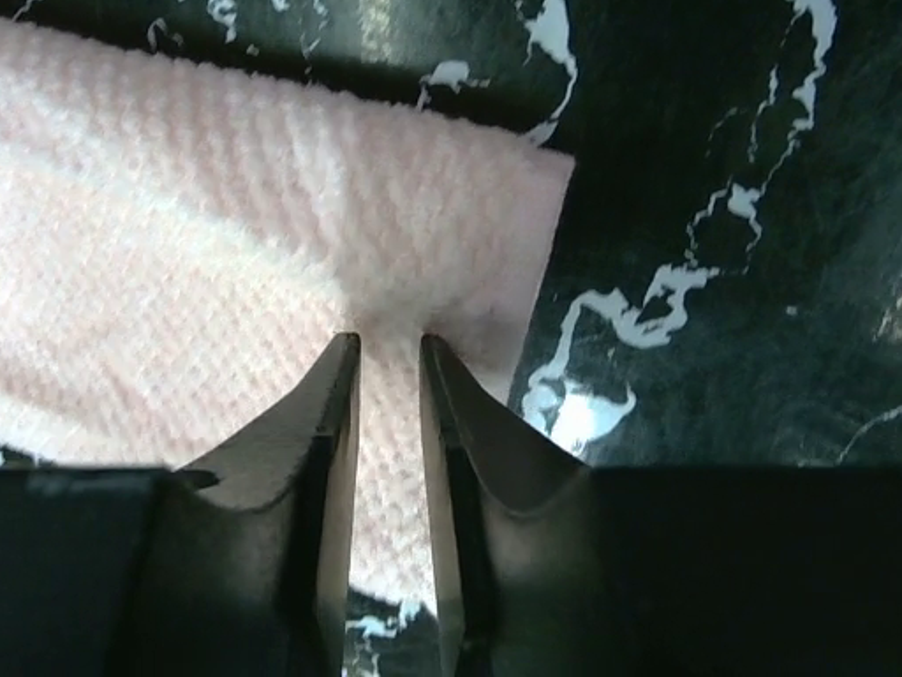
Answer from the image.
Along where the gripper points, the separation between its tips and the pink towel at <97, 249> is 2.7 centimetres.
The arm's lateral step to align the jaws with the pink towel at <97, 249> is 7.0 centimetres to the left.
